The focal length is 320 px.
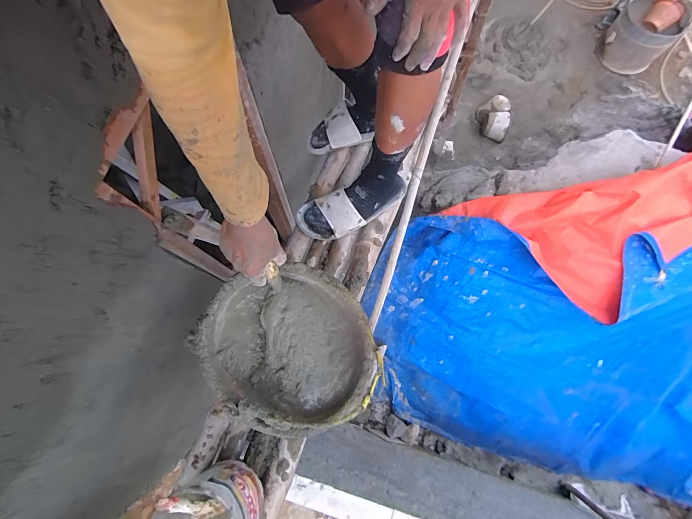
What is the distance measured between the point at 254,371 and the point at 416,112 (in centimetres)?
51.1

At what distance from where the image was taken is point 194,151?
335 mm

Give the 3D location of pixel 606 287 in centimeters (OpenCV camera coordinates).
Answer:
(135.5, 14.7, 167.5)

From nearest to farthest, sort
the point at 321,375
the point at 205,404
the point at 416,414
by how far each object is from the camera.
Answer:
1. the point at 321,375
2. the point at 205,404
3. the point at 416,414

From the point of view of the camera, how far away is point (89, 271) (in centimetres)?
54.3

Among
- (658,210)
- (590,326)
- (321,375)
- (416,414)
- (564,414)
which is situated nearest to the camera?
(321,375)

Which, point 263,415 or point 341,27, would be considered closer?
point 263,415

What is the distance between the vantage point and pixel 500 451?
2347mm

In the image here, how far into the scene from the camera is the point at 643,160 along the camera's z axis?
1.74m

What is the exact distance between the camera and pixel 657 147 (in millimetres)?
1789

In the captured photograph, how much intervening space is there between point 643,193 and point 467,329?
1.15 metres

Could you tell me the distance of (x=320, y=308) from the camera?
1.817 feet

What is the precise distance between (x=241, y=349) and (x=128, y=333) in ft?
1.04

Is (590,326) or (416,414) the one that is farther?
(416,414)

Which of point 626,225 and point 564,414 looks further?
point 564,414

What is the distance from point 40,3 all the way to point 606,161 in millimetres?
2275

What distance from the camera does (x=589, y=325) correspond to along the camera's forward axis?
1792 millimetres

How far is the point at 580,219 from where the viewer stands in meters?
1.71

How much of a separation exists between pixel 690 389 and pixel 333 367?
2598mm

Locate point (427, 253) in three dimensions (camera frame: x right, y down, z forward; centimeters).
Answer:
(54.4, -4.2, 215.0)

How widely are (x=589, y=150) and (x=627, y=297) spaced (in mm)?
828

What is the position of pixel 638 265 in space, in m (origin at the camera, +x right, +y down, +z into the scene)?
(1.489, 0.030, 1.640)

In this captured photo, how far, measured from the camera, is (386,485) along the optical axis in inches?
60.97
